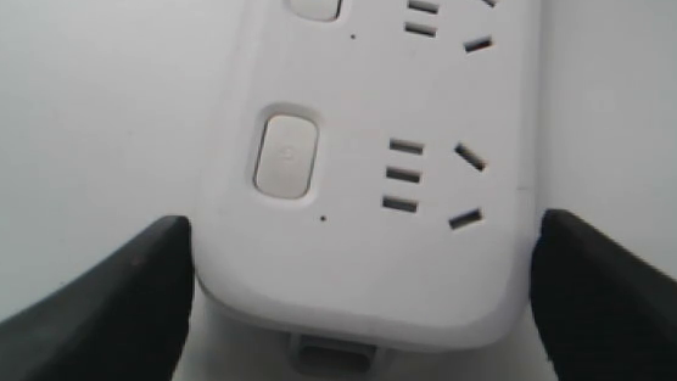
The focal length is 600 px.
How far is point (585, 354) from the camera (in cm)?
10.0
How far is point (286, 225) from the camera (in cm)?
11.8
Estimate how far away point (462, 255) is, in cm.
12.2
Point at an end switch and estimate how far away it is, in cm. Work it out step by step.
Pixel: (286, 156)
Endpoints: (278, 197), (294, 114)
Span in the image = √((294 − 278)² + (197 − 114)²) = 85 px
True span ≈ 1.8 cm
Depth = focal length × true span / span in the image = 600 × 1.8 / 85 = 12.7 cm
